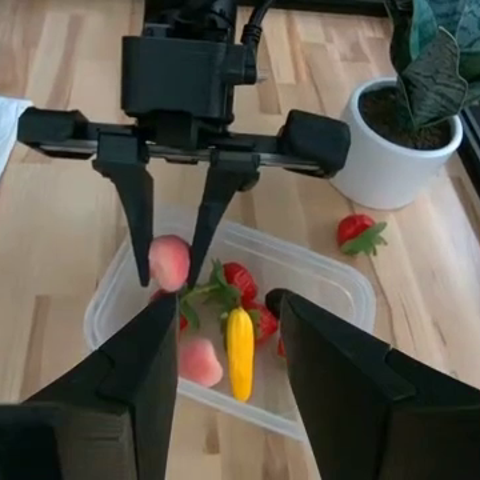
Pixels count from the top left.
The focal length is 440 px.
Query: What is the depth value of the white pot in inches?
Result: About 14.4 in.
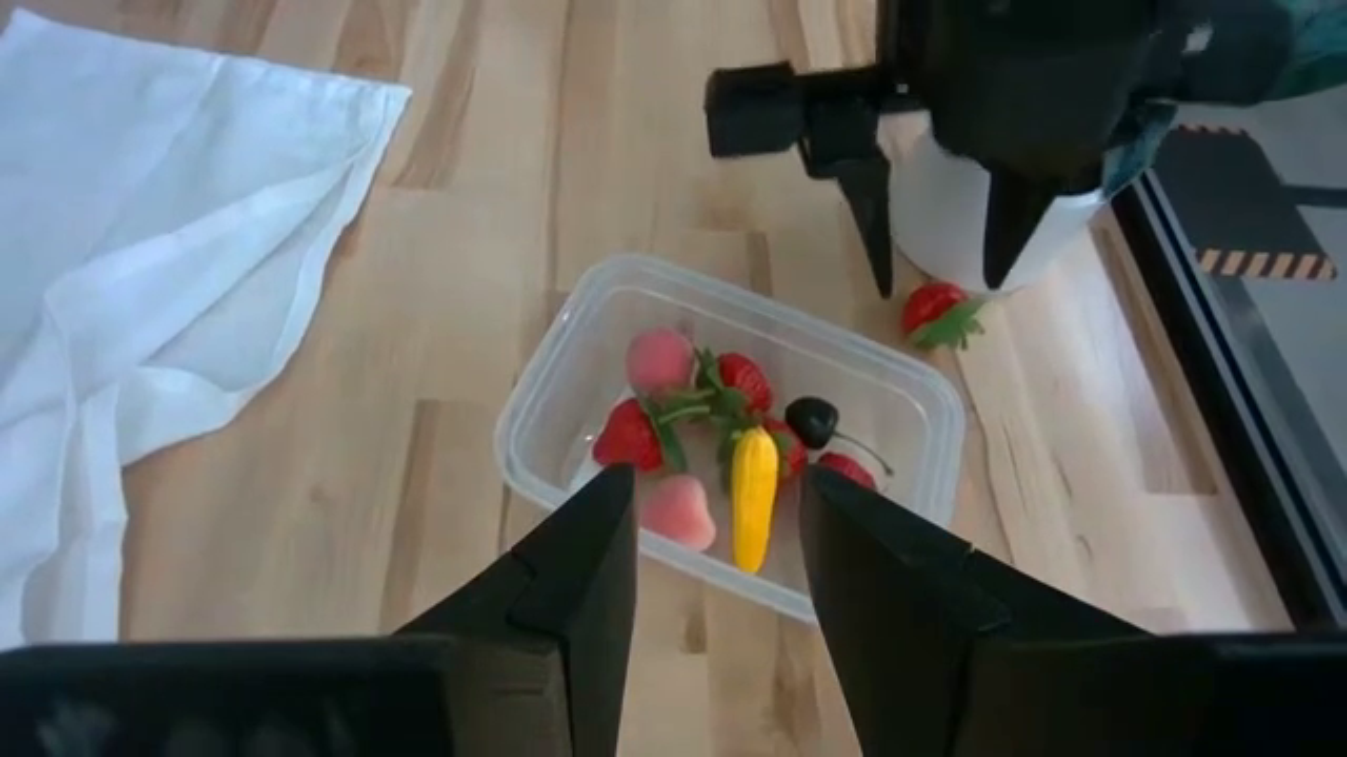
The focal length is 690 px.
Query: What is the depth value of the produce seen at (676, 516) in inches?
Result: About 11.3 in.
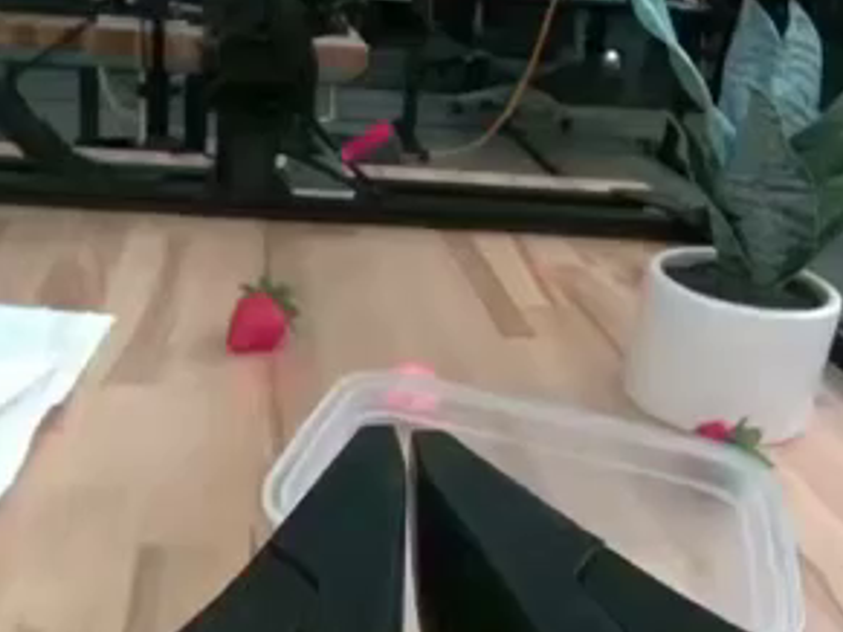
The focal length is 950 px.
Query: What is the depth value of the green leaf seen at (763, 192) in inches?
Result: About 17.7 in.
